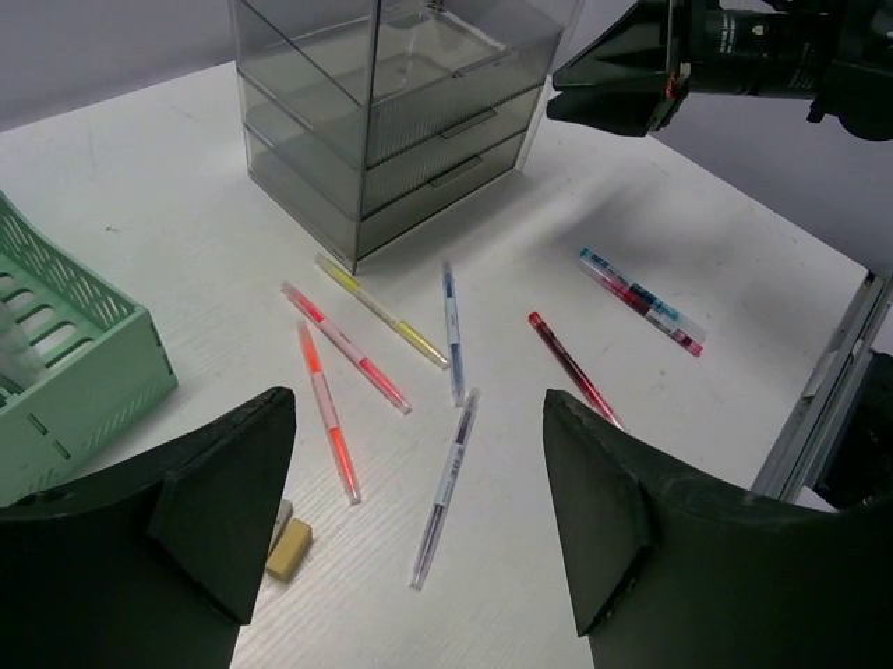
Increasing the gripper's distance from the blue pen located at (456,377) requires a lateral move to the left.
Since the orange pen located at (321,389) won't move, the red pen located at (544,331) must go to the left in the image to meet it.
The photo shows the yellow eraser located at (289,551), relative to the blue pen located at (456,377), on the left.
Judged by distance to the camera, the yellow eraser versus the red pen located at (544,331) is closer.
Considering only the image's vertical axis, the way the yellow eraser lies from the red pen located at (544,331) is down.
